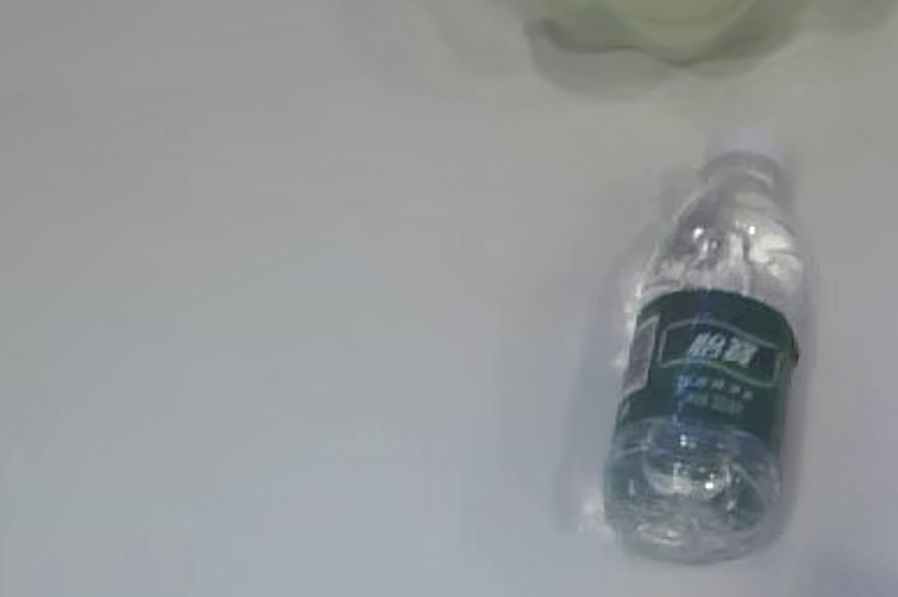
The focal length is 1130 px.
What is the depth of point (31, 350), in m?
0.51
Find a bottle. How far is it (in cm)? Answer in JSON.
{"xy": [695, 480], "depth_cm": 38.2}
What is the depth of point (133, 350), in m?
0.50
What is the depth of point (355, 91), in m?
0.56
